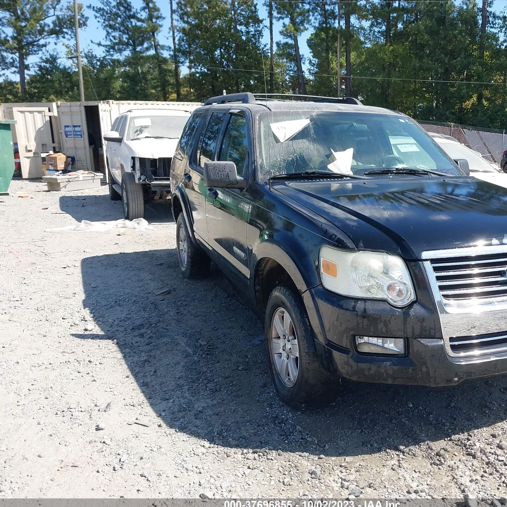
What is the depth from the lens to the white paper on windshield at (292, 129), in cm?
427.7
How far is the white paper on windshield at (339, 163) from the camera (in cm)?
423.0
